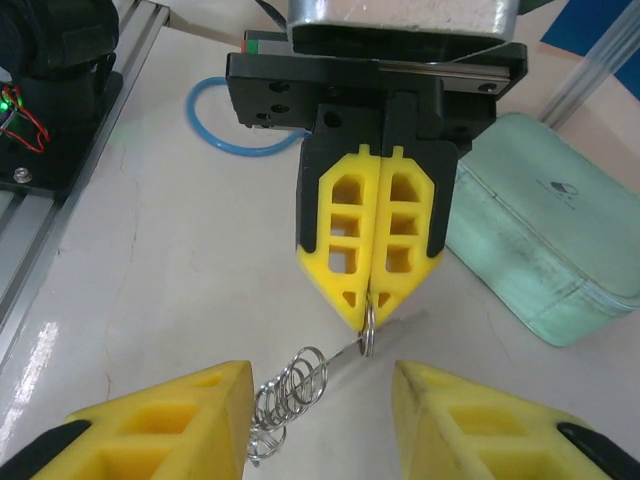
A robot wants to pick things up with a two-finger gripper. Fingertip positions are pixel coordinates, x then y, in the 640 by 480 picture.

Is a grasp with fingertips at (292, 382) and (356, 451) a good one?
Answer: No

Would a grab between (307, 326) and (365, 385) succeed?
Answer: No

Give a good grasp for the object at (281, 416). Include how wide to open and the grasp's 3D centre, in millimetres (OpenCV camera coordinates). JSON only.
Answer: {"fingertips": [[268, 362], [321, 419]], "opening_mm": 58, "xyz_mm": [-18, 114, 298]}

